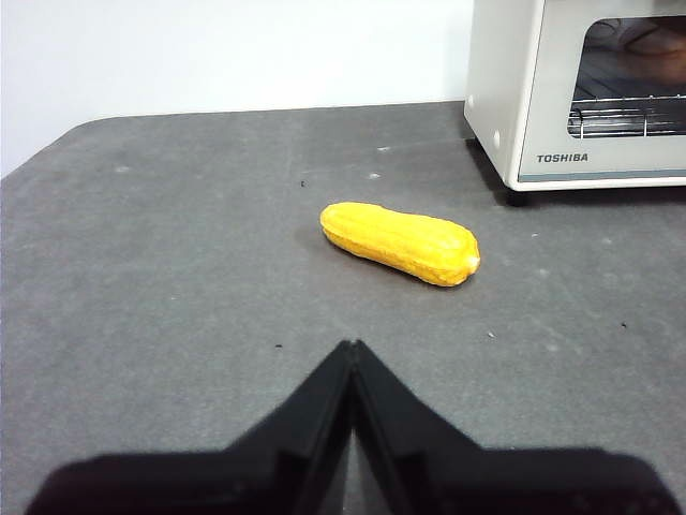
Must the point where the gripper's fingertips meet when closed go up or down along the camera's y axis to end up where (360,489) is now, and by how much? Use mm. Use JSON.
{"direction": "down", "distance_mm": 77}

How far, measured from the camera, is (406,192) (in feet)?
1.595

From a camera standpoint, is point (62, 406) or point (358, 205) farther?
point (358, 205)

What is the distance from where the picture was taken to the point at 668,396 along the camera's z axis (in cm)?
26.1

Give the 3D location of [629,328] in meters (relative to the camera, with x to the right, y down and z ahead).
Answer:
(0.174, 0.044, 0.306)

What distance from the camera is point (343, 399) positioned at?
0.338ft

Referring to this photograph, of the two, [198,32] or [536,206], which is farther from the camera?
[198,32]

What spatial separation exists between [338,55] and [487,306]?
51.3 cm

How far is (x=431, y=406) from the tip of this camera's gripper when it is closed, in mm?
155

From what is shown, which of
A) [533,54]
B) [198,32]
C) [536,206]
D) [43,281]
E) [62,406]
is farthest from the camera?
[198,32]

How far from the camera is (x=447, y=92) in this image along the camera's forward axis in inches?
29.37

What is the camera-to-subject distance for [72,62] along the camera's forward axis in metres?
0.694

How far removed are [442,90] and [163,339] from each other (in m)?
0.588

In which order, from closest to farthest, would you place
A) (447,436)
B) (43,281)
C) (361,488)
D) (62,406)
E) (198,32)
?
(447,436) → (361,488) → (62,406) → (43,281) → (198,32)

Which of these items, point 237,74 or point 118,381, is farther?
point 237,74

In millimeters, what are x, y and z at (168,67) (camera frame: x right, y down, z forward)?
(-263, -276, 707)

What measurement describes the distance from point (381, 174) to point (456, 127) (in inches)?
6.87

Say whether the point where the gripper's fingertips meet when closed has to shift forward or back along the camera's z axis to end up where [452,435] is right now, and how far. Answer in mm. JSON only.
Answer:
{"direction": "back", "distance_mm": 40}

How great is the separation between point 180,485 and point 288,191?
46.0 centimetres

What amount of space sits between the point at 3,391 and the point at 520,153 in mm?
398

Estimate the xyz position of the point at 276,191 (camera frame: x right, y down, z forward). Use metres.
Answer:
(-0.078, -0.069, 0.503)

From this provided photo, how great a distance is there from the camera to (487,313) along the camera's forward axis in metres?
0.325

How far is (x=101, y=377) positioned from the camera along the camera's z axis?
293mm

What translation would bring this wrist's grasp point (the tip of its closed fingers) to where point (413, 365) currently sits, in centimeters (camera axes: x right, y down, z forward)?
(3.6, 3.4, 16.6)

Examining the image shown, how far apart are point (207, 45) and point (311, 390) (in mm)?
706

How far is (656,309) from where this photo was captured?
321mm

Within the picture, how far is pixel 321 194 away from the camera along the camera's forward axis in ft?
1.618
